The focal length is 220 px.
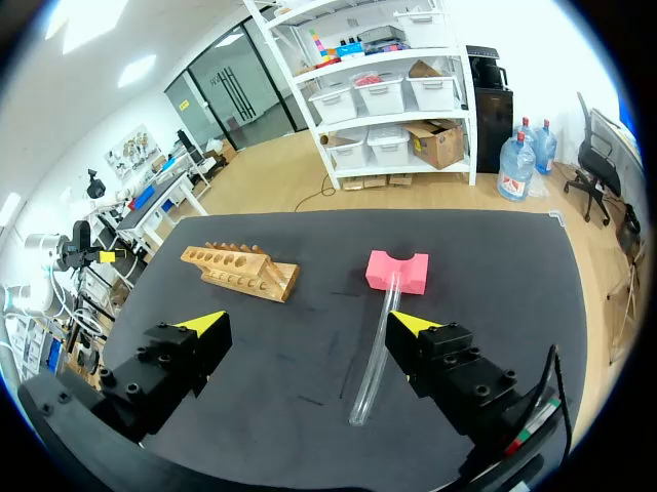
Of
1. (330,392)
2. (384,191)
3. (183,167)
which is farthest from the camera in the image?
(183,167)

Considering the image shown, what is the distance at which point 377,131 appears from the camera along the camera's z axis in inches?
57.12

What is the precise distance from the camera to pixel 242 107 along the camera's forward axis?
10.590 ft

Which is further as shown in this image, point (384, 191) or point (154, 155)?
point (154, 155)

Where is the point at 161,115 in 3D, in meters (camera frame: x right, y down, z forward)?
(-3.457, -2.785, 3.368)

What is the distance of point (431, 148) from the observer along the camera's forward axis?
1.21 meters

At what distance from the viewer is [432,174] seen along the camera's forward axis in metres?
1.51

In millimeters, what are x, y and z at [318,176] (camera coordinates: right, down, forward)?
(33, -615, 2096)

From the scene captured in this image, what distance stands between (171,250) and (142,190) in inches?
61.38

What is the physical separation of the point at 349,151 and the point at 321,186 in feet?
1.72

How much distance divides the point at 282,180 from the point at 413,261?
7.302 feet

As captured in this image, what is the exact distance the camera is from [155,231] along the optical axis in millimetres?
3315

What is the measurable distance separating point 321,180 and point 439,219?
5.844 feet

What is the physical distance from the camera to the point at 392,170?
148.6cm

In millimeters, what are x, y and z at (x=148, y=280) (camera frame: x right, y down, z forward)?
(-570, 142, 571)

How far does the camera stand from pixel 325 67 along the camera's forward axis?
1.03 metres

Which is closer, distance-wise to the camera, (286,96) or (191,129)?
(286,96)

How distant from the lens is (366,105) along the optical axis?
1.17 meters

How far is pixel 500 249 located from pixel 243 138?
437.5 cm

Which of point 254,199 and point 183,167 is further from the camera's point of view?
point 183,167

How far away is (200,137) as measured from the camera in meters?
4.03

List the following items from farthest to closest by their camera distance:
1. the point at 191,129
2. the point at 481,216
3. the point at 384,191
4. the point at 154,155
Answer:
the point at 191,129 → the point at 154,155 → the point at 384,191 → the point at 481,216

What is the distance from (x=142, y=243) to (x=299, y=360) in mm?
2731
